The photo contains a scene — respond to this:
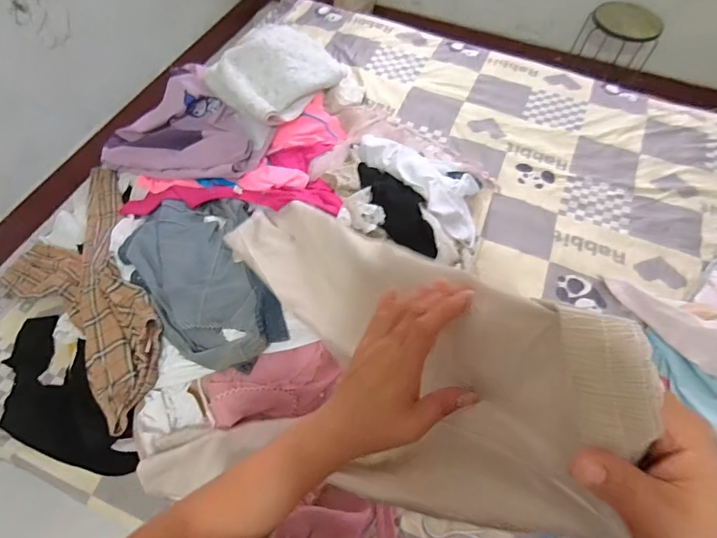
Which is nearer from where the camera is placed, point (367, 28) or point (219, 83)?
point (219, 83)

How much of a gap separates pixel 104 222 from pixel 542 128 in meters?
1.291

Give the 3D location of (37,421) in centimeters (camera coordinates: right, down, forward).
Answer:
(-64.2, 30.4, 86.3)

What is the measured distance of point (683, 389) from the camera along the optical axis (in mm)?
948

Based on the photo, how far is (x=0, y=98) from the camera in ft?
4.326

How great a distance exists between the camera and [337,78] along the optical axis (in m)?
1.303

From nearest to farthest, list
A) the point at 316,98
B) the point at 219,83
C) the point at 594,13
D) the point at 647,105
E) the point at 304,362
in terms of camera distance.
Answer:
the point at 304,362
the point at 219,83
the point at 316,98
the point at 647,105
the point at 594,13

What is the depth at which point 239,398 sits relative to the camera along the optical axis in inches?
30.84

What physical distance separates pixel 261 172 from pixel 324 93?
1.303ft

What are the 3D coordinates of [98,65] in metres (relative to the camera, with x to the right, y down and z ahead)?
(-0.991, -0.775, 1.628)

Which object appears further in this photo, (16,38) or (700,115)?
(700,115)

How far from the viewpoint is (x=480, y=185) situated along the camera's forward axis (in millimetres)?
1243

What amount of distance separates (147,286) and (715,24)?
2378mm

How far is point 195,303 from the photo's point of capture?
2.644ft

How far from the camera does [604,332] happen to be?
0.730 feet

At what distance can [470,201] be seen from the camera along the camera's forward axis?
48.36 inches

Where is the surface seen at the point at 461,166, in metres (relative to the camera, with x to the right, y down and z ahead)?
(0.298, -0.301, 1.276)

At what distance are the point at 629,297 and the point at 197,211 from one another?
3.422 ft

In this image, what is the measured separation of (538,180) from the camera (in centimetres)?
128.2

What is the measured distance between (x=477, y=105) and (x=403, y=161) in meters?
0.442

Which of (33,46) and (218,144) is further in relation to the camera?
(33,46)

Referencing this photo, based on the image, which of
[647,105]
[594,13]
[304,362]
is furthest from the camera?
[594,13]

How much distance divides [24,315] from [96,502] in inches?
17.35
